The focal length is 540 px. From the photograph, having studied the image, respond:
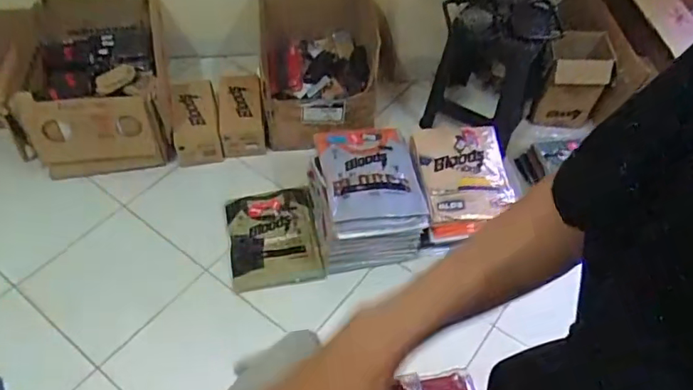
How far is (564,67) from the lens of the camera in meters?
1.871

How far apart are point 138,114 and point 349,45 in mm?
875

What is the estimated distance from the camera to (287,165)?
2.013m

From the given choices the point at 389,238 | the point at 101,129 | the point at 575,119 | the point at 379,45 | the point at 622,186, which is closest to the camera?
the point at 622,186

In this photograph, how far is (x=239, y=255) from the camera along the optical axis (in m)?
1.679

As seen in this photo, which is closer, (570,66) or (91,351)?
(91,351)

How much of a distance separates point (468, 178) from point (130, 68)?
1.317m

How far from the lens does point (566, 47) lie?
6.002 feet

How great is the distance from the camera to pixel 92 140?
1783mm

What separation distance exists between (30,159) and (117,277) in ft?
2.101

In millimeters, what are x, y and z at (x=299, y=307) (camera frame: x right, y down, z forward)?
(-145, 346, 1651)

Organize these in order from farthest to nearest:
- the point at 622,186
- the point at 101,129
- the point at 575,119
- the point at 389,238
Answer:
1. the point at 575,119
2. the point at 101,129
3. the point at 389,238
4. the point at 622,186

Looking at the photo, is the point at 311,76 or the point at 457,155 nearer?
the point at 457,155

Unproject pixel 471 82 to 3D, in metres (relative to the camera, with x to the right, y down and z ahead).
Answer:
(0.492, -0.441, 2.119)

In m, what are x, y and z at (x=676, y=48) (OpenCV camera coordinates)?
(1.258, -0.560, 2.051)

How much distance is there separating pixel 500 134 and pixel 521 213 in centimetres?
153.4

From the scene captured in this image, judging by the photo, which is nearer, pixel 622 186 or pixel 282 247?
pixel 622 186

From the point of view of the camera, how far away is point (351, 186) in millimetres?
1533

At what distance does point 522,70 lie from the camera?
185.8 cm

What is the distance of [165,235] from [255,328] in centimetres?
43.0

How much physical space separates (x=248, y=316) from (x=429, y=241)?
0.589 metres

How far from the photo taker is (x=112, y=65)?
2.029 metres

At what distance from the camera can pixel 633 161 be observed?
40.3cm
